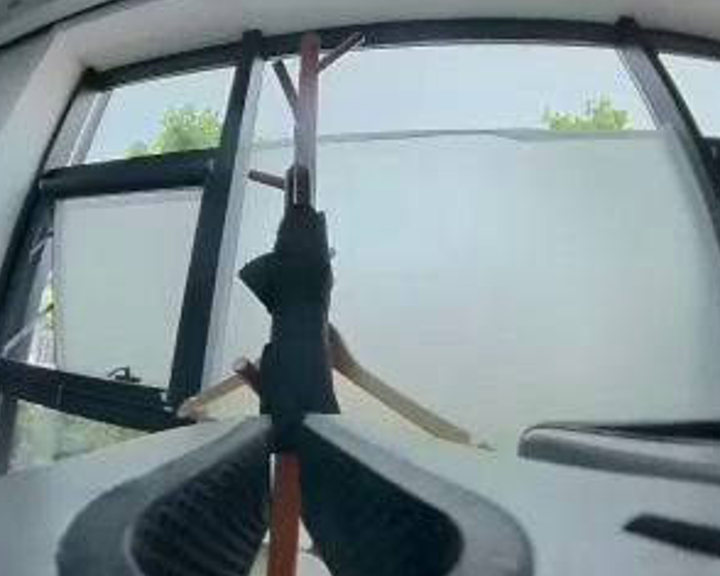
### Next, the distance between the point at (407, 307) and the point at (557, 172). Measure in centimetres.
Around 65.5 centimetres

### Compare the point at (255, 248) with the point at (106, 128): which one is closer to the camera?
The point at (255, 248)

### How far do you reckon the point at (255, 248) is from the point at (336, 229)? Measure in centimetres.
Around 26.6 centimetres

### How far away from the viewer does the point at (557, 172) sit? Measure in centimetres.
Around 111.8 centimetres

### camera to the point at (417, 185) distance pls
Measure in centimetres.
Around 114.4 centimetres

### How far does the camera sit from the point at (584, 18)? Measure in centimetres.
Around 122.4 centimetres

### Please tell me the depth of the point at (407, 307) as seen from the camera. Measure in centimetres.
Around 105.8 centimetres

